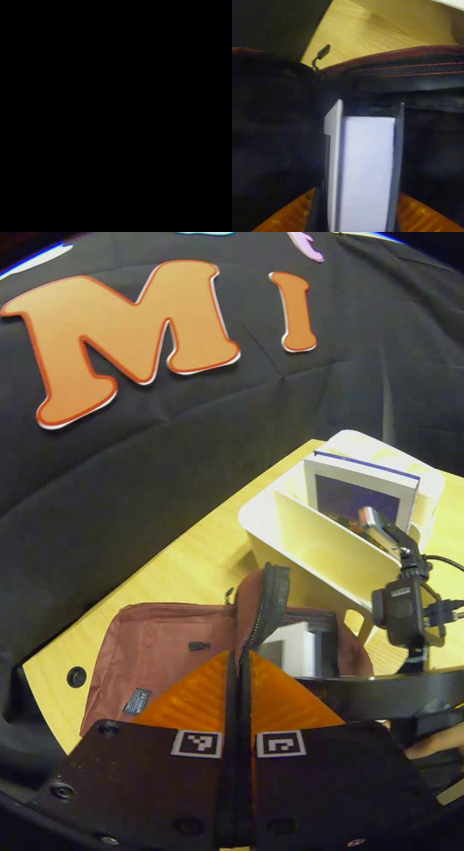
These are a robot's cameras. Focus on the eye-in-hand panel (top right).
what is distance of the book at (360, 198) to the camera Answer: Close to 9.5 cm.
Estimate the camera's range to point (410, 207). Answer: I'd estimate 10.9 cm.
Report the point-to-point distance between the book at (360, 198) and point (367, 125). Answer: I'd say 4.1 cm.
